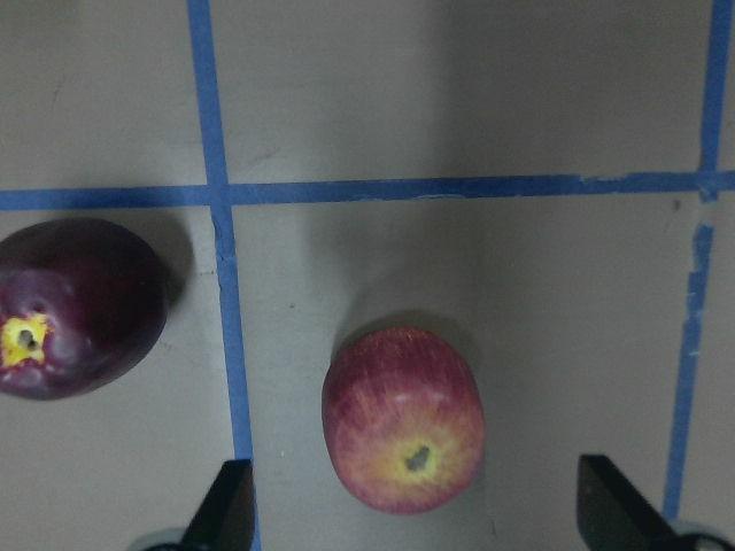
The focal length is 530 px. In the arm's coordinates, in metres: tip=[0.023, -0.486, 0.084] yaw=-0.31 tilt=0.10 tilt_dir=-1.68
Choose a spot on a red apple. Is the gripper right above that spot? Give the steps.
Red apple: pixel (402, 406)
Spot straight below the gripper: (398, 385)
Error right in the picture ≈ 0.001 m
Error up in the picture ≈ -0.008 m
Picture right, in the arm's axes = (cos(yaw), sin(yaw)) = (cos(-0.31), sin(-0.31)) = (0.952, -0.305)
Picture up, in the arm's axes = (-sin(yaw), cos(yaw)) = (0.305, 0.952)
Move = error right × picture right + error up × picture up = 0.001 × (0.952, -0.305) + (-0.008) × (0.305, 0.952) = (-0.001, -0.008) m
Target = tip + move = (0.023, -0.486) + (-0.001, -0.008) = (0.022, -0.494) m
Distance to move = √((-0.001)² + (-0.008)²) = 0.008 m
Lined up (within 0.02 m)? 0.008 < 0.02, so yes
